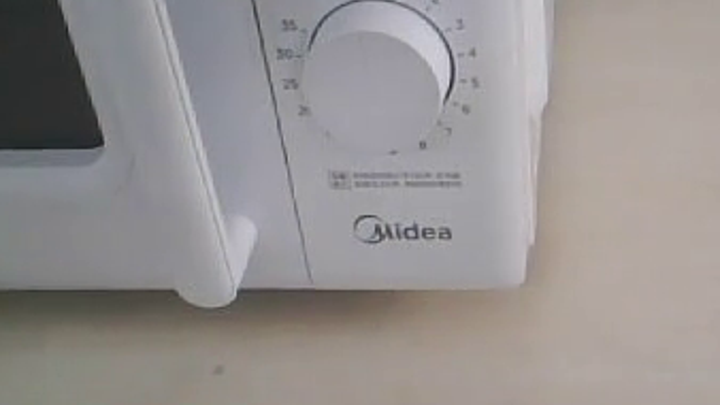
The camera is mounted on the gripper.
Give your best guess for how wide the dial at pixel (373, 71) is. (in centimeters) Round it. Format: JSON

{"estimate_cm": 4}

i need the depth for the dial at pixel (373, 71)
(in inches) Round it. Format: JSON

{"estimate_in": 13}

